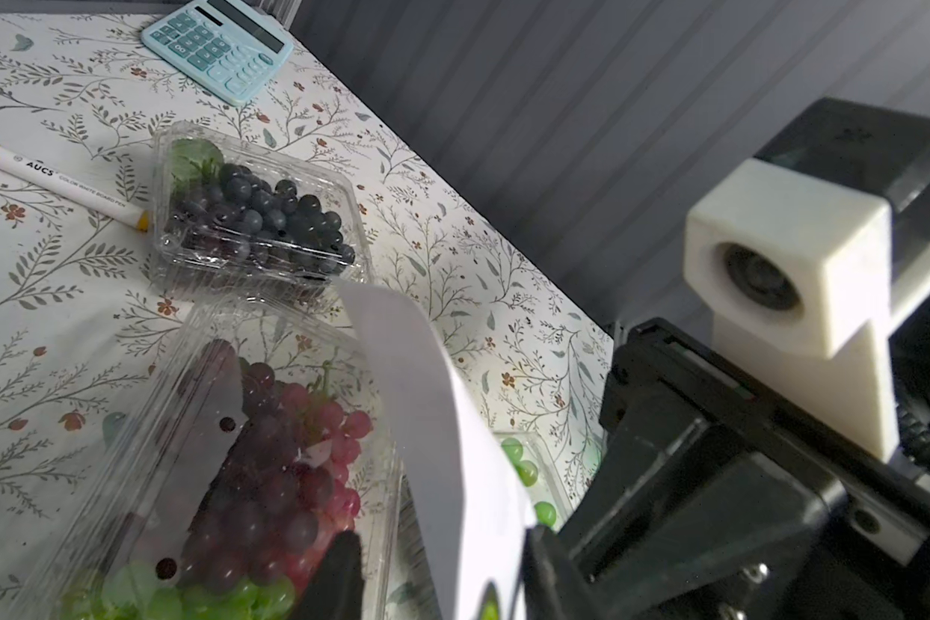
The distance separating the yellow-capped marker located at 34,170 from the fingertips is 41 cm.
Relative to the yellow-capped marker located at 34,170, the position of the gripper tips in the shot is lower.
